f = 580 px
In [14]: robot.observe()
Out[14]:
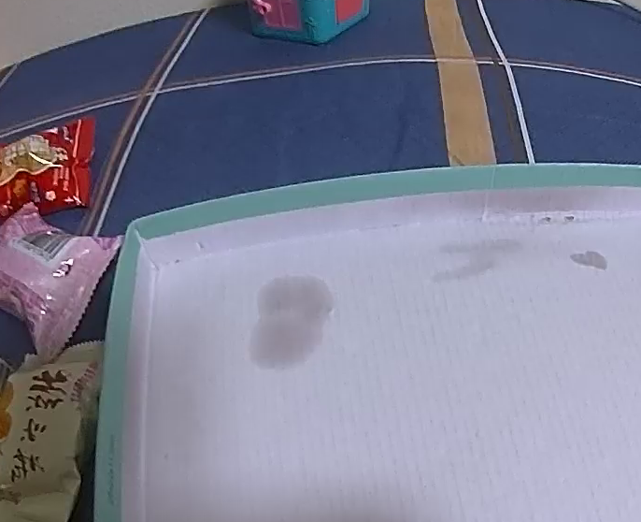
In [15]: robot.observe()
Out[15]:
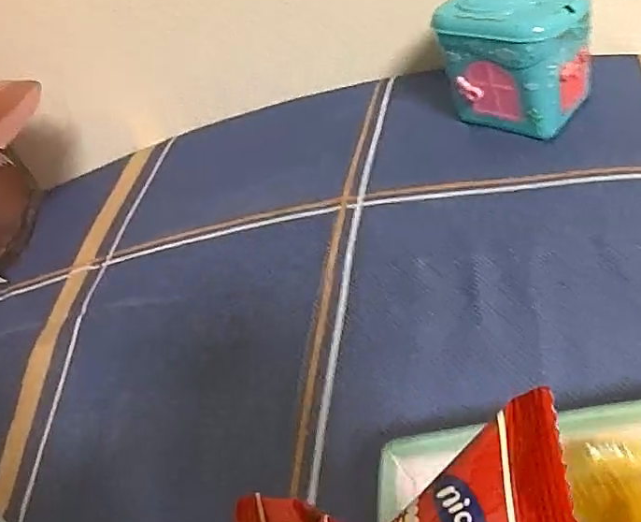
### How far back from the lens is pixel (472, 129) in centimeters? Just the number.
36.3

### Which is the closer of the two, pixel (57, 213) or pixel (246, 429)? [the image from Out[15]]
pixel (246, 429)

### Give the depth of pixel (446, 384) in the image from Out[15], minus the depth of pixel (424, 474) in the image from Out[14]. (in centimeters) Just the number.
5.1

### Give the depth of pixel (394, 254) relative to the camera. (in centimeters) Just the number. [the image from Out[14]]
26.2

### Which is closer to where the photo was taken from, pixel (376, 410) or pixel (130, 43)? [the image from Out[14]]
pixel (376, 410)

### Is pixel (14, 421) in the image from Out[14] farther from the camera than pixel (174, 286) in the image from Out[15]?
no

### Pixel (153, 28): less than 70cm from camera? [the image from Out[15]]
yes

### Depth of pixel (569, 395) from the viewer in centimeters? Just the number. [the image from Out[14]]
20.6

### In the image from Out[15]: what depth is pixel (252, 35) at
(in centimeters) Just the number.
44.2

